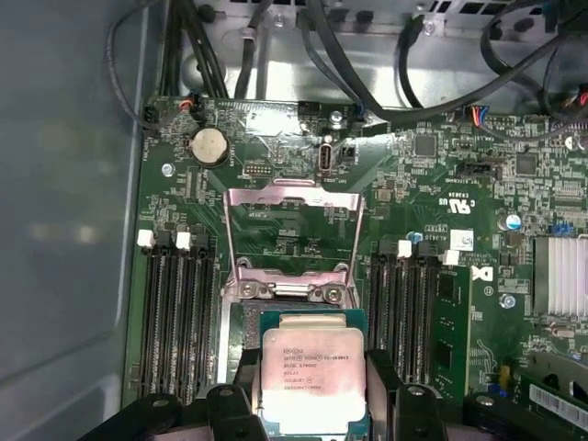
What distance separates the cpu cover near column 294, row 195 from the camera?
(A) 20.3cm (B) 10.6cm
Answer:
A
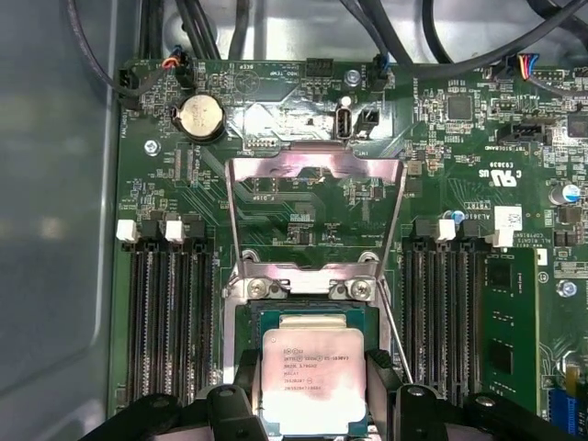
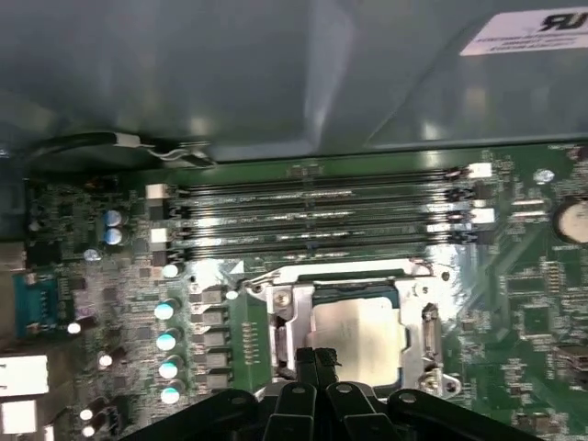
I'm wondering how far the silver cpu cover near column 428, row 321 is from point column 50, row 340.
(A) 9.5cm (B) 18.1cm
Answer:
B
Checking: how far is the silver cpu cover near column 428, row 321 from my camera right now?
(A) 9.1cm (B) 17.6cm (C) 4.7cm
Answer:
B
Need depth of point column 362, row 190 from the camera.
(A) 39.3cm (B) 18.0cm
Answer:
B
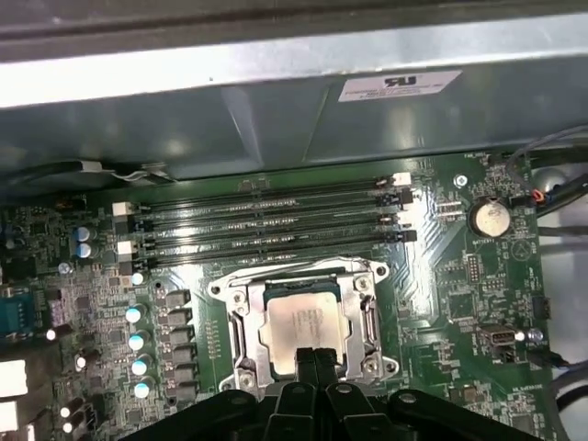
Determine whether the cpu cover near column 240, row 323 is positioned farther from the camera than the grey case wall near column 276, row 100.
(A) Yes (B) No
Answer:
A
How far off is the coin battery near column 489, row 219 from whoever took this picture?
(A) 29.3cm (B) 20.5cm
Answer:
B
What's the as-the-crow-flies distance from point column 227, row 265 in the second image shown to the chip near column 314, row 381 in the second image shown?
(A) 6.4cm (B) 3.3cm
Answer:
A
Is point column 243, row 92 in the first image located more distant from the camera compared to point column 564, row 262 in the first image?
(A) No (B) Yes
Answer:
B
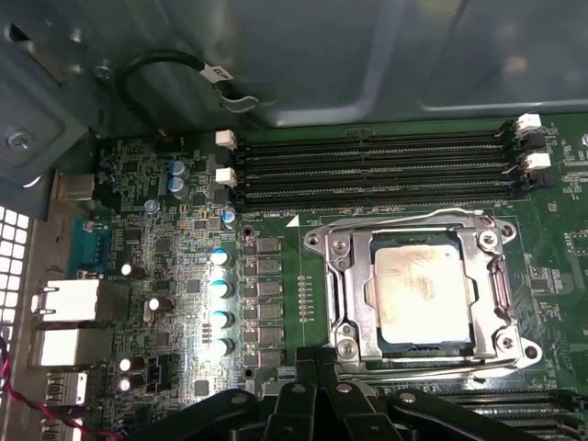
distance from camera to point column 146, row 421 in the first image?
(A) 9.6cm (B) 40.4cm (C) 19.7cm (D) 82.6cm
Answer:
A
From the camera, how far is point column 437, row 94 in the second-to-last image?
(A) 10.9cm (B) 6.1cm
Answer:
A
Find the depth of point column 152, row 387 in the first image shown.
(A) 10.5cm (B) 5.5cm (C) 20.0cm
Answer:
C
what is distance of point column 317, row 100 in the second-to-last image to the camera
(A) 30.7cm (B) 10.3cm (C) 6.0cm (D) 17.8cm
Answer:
B
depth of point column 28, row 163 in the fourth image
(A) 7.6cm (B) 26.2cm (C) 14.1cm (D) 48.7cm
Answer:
C
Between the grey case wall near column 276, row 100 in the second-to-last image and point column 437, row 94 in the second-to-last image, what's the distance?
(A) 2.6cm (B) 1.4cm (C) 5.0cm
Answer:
C
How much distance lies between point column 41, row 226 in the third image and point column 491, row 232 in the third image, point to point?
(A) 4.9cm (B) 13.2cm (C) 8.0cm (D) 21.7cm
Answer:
D
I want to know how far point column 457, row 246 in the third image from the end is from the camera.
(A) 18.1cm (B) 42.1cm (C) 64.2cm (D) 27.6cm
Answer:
A
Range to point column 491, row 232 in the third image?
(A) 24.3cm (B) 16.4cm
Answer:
B
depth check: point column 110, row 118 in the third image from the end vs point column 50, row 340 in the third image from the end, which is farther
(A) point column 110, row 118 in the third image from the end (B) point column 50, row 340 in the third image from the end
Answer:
B
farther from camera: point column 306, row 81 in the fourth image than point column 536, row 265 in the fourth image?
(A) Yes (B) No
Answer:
B
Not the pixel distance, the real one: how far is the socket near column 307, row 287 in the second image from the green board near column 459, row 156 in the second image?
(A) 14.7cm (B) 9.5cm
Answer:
B
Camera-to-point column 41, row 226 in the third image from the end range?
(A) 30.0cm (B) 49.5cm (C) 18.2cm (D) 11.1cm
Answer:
C
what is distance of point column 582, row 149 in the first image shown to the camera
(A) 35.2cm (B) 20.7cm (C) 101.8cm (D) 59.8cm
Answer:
B
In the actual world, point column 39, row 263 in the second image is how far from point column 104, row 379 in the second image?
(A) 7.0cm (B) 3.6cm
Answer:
A
